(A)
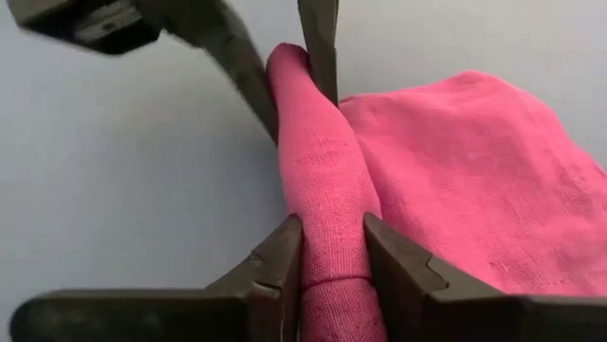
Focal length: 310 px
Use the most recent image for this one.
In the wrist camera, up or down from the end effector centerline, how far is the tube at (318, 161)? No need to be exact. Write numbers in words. two centimetres up
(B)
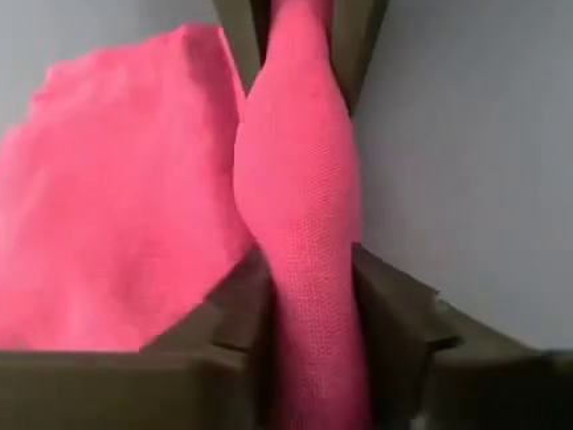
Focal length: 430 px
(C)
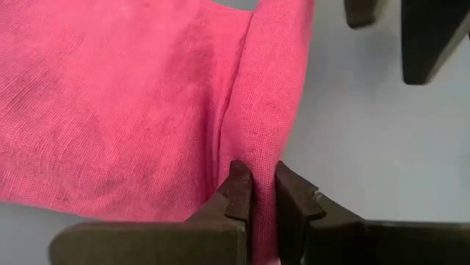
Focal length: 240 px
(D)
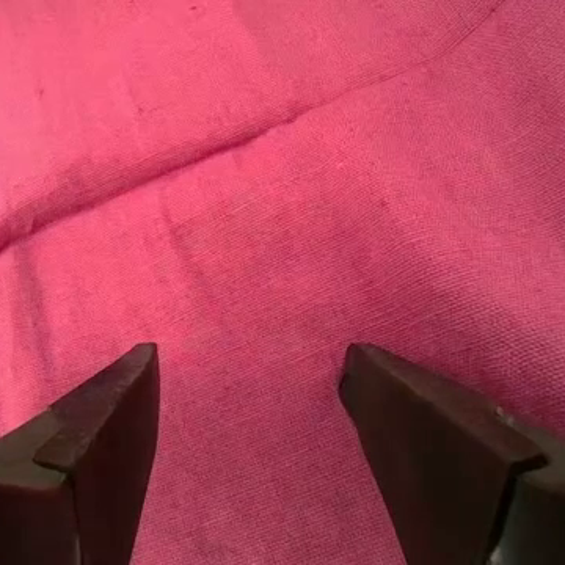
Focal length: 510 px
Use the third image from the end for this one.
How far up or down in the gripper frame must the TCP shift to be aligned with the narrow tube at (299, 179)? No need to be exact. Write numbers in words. three centimetres up
